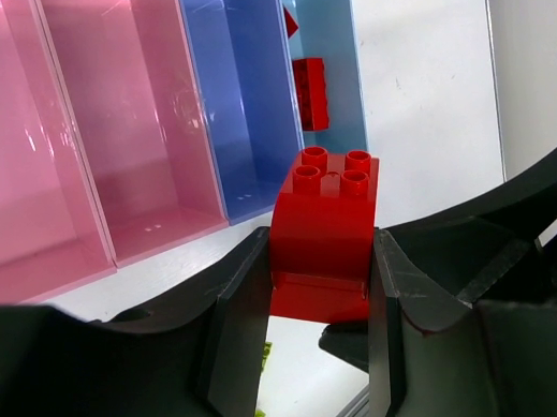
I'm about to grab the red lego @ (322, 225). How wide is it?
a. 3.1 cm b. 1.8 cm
a
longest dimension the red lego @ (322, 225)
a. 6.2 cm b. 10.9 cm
a
